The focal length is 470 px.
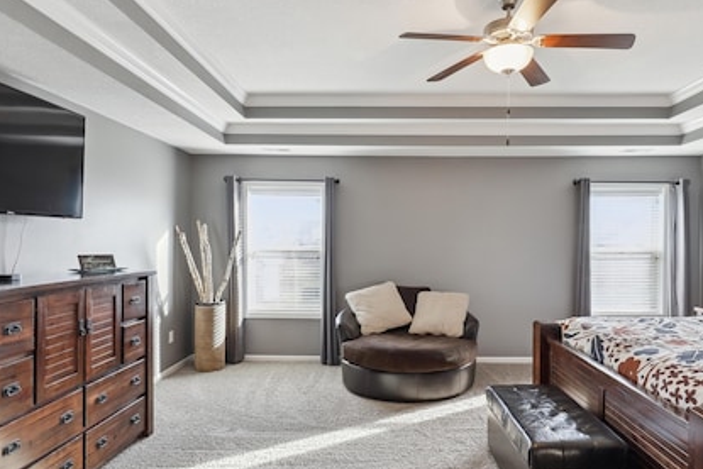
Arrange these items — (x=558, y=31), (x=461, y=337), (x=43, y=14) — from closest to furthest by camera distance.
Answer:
(x=43, y=14), (x=558, y=31), (x=461, y=337)

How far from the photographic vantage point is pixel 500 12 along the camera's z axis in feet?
9.19

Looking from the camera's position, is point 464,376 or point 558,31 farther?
point 464,376

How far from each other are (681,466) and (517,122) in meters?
3.40

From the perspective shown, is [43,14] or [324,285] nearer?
[43,14]

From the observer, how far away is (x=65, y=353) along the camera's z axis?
2.60 metres

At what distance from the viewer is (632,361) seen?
2.36m

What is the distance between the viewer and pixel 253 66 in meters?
3.89

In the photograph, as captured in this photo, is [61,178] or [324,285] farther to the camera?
[324,285]

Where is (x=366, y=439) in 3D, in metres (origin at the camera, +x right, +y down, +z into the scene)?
(0.12, 1.44, 3.26)

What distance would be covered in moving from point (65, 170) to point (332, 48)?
195cm

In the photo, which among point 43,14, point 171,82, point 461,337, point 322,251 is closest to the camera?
point 43,14

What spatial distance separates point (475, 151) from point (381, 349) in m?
2.31

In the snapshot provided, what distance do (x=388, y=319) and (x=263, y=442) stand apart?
6.13 feet

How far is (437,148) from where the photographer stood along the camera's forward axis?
190 inches

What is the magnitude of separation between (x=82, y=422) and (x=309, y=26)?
8.91 feet

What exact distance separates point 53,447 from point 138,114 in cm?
243

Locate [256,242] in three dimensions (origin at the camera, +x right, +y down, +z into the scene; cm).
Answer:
(-107, 11, 553)

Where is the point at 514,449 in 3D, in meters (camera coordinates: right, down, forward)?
(0.85, 1.12, 2.36)

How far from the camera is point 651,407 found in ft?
6.84

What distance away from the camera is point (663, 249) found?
16.7 ft

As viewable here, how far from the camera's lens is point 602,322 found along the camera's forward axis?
3.24 m

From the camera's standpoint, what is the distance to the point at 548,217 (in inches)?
204
